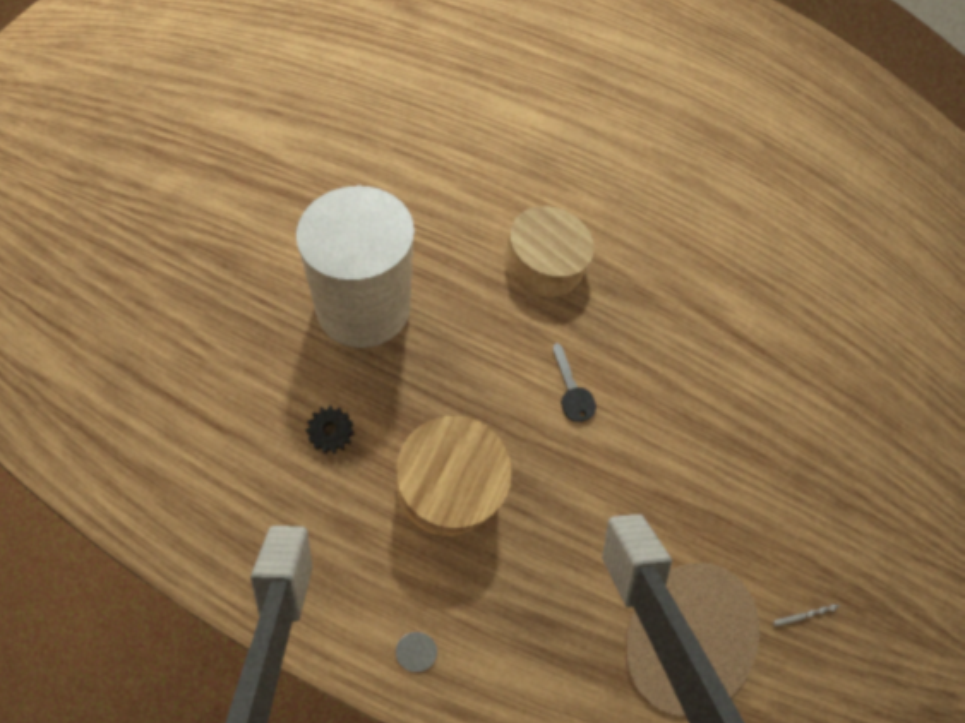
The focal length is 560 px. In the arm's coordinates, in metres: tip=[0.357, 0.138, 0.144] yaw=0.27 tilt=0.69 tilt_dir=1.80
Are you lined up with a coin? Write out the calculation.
Coin: pixel (415, 651)
Going straight down, the gripper lands at: (425, 572)
Error right in the picture ≈ -0.007 m
Error up in the picture ≈ -0.043 m
Picture right, in the arm's axes = (cos(yaw), sin(yaw)) = (cos(0.27), sin(0.27)) = (0.964, 0.267)
Picture up, in the arm's axes = (-sin(yaw), cos(yaw)) = (-0.267, 0.964)
Move = error right × picture right + error up × picture up = -0.007 × (0.964, 0.267) + (-0.043) × (-0.267, 0.964) = (0.005, -0.043) m
Target = tip + move = (0.357, 0.138) + (0.005, -0.043) = (0.362, 0.095) m
Distance to move = √(0.005² + (-0.043)²) = 0.043 m
Lined up (within 0.02 m)? 0.043 ≥ 0.02, so no
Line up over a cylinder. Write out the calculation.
Cylinder: pixel (451, 475)
Going straight down, the gripper lands at: (425, 572)
Error right in the picture ≈ 0.012 m
Error up in the picture ≈ 0.046 m
Picture right, in the arm's axes = (cos(yaw), sin(yaw)) = (cos(0.27), sin(0.27)) = (0.964, 0.267)
Picture up, in the arm's axes = (-sin(yaw), cos(yaw)) = (-0.267, 0.964)
Move = error right × picture right + error up × picture up = 0.012 × (0.964, 0.267) + 0.046 × (-0.267, 0.964) = (-0.001, 0.048) m
Target = tip + move = (0.357, 0.138) + (-0.001, 0.048) = (0.356, 0.186) m
Distance to move = √((-0.001)² + 0.048²) = 0.048 m
Lined up to begin with (within 0.02 m)? 0.048 ≥ 0.02, so no
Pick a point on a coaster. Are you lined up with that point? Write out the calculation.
Coaster: pixel (713, 624)
Going straight down, the gripper lands at: (425, 572)
Error right in the picture ≈ 0.168 m
Error up in the picture ≈ -0.044 m
Picture right, in the arm's axes = (cos(yaw), sin(yaw)) = (cos(0.27), sin(0.27)) = (0.964, 0.267)
Picture up, in the arm's axes = (-sin(yaw), cos(yaw)) = (-0.267, 0.964)
Move = error right × picture right + error up × picture up = 0.168 × (0.964, 0.267) + (-0.044) × (-0.267, 0.964) = (0.174, 0.002) m
Target = tip + move = (0.357, 0.138) + (0.174, 0.002) = (0.531, 0.140) m
Distance to move = √(0.174² + 0.002²) = 0.174 m
Lined up (within 0.02 m)? 0.174 ≥ 0.02, so no
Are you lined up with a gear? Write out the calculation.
Gear: pixel (326, 420)
Going straight down, the gripper lands at: (425, 572)
Error right in the picture ≈ -0.054 m
Error up in the picture ≈ 0.085 m
Picture right, in the arm's axes = (cos(yaw), sin(yaw)) = (cos(0.27), sin(0.27)) = (0.964, 0.267)
Picture up, in the arm's axes = (-sin(yaw), cos(yaw)) = (-0.267, 0.964)
Move = error right × picture right + error up × picture up = -0.054 × (0.964, 0.267) + 0.085 × (-0.267, 0.964) = (-0.075, 0.068) m
Target = tip + move = (0.357, 0.138) + (-0.075, 0.068) = (0.282, 0.206) m
Distance to move = √((-0.075)² + 0.068²) = 0.101 m
Lined up (within 0.02 m)? 0.101 ≥ 0.02, so no
